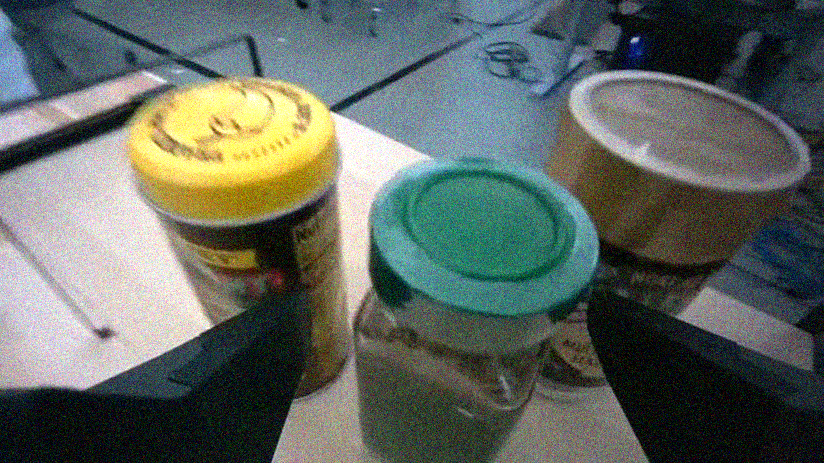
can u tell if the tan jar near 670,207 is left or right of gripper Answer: Right
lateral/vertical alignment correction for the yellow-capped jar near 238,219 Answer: Left: 0.050 m, then up: 0.026 m
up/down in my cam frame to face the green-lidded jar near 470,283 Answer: Up
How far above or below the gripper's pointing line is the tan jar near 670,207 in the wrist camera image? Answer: Up: 0.028 m
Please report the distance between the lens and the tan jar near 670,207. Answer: 0.095 m
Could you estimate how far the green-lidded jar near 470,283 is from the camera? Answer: 0.073 m
